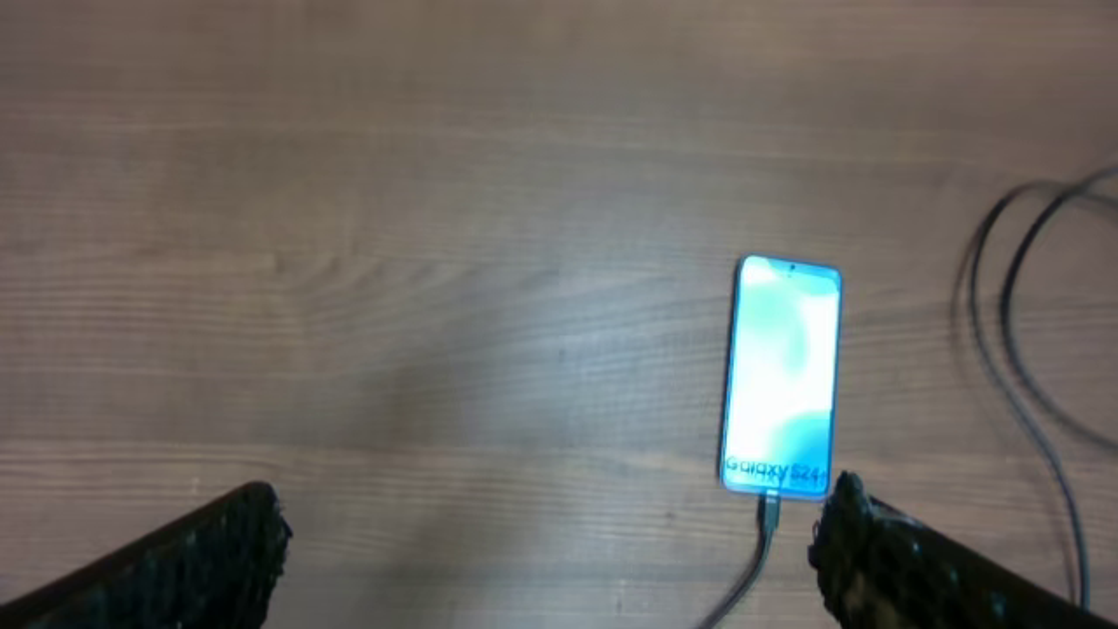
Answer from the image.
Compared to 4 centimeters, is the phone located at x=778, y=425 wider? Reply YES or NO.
YES
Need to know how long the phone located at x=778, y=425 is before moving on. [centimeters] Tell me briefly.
Somewhere around 15.9 centimeters.
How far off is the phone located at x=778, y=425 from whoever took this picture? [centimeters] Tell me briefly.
That's 38.3 centimeters.
